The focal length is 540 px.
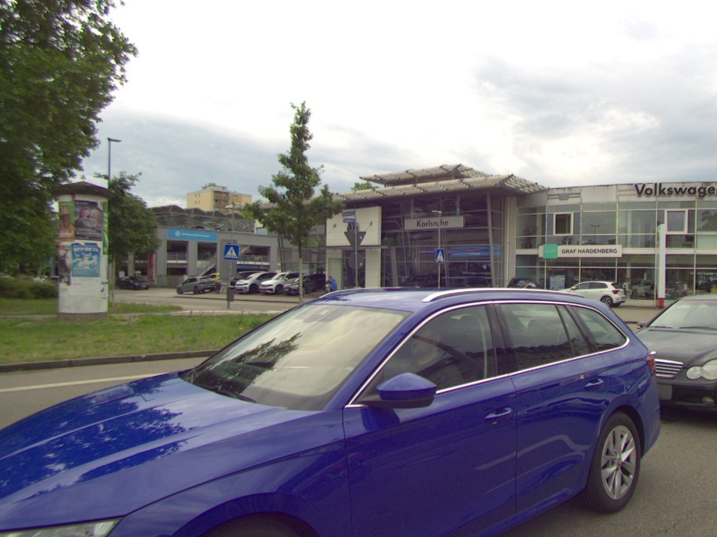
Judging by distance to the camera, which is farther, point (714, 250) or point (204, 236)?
point (204, 236)

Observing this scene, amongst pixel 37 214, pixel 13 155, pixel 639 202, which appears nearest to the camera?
pixel 13 155

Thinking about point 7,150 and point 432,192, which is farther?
point 432,192

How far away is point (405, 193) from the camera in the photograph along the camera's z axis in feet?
123

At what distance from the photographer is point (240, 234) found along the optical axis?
3027 inches

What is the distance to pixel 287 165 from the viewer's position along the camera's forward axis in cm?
1726

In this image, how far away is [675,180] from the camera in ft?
102

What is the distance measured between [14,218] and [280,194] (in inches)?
538

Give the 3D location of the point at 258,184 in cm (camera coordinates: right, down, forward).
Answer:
(-313, -257, 1752)

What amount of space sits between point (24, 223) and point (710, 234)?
3588 centimetres

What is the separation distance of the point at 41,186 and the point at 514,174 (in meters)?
24.8

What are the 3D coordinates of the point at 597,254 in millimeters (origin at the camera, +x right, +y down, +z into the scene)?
(14957, -829, 32702)

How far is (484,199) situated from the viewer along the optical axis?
128 ft

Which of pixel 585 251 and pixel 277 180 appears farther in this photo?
pixel 585 251

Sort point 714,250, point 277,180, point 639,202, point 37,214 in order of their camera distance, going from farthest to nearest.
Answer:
point 639,202
point 714,250
point 37,214
point 277,180

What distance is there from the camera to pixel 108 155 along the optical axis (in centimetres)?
2995

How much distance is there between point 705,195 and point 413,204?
20.5 meters

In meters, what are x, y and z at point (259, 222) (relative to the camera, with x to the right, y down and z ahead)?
(-2.96, -1.34, 16.64)

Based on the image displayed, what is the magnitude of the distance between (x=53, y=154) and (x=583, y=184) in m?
29.0

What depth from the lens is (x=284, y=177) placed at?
16.4 m

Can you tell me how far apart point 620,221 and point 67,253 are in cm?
2953

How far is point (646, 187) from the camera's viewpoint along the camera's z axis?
104 feet

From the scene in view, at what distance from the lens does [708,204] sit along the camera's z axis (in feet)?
104
